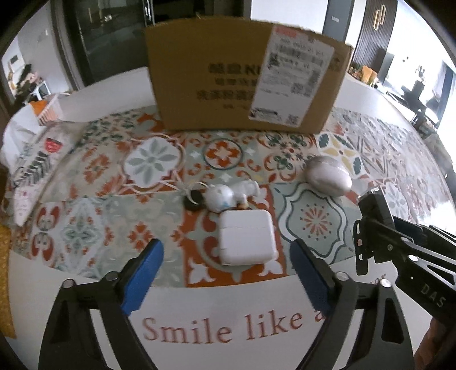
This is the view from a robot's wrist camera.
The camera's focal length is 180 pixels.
Teleop here, how wide is the white square charger block so I can set the jaws? Measure in centimetres. Just the number. 4.4
How far is the white shipping label at (296, 61) located from the brown cardboard box at (190, 53)? Measure in centimetres. Just the number. 11.0
